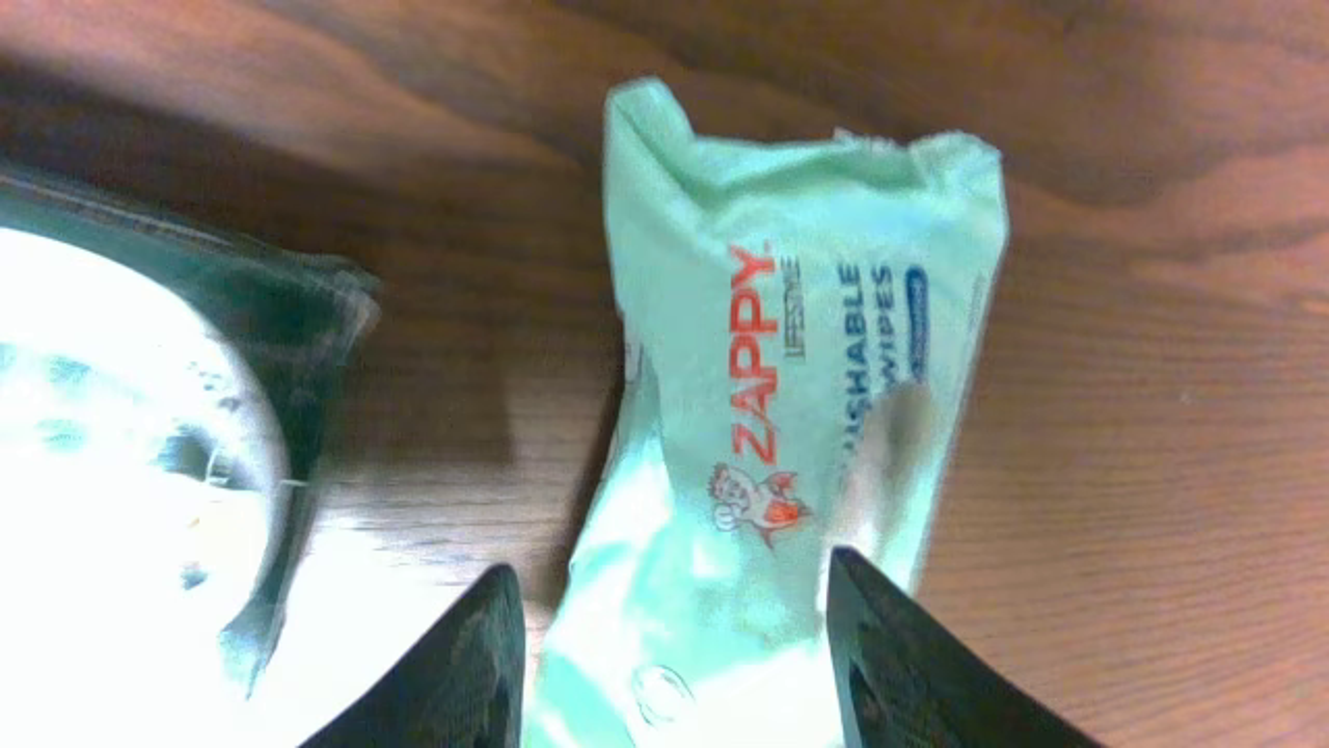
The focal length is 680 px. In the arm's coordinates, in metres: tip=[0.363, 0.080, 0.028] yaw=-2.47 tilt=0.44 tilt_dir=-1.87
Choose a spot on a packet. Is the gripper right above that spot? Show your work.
Packet: pixel (781, 217)
Where the gripper would land: (633, 584)
Error right in the picture ≈ 0.026 m
Error up in the picture ≈ 0.056 m
Picture right, in the arm's axes = (cos(yaw), sin(yaw)) = (cos(-2.47), sin(-2.47)) = (-0.783, -0.622)
Picture up, in the arm's axes = (-sin(yaw), cos(yaw)) = (0.622, -0.783)
Move = error right × picture right + error up × picture up = 0.026 × (-0.783, -0.622) + 0.056 × (0.622, -0.783) = (0.014, -0.060) m
Goal = tip + move = (0.363, 0.080) + (0.014, -0.060) = (0.377, 0.020) m
Distance to move = √(0.014² + (-0.060)²) = 0.062 m
Lined up (within 0.02 m)? 0.062 ≥ 0.02, so no
